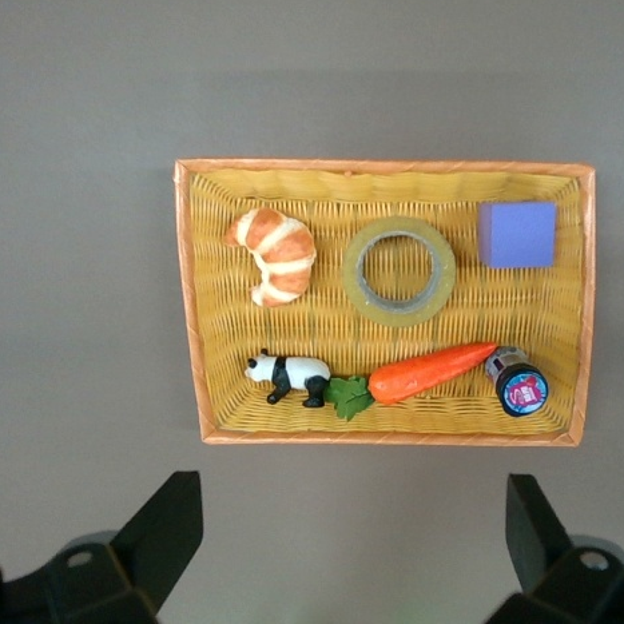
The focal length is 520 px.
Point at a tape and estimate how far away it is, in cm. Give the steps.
Pixel: (384, 310)
Endpoints: (342, 271), (454, 271)
Apparent size = 454 - 342 = 112 px
Actual size ≈ 11.0 cm
Depth = focal length * actual size / apparent size = 520 * 11.0 / 112 = 51.1 cm
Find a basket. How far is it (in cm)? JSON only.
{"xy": [535, 309], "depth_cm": 56.4}
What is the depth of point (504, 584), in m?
0.64
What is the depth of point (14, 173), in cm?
53.7
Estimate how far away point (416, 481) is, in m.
0.61
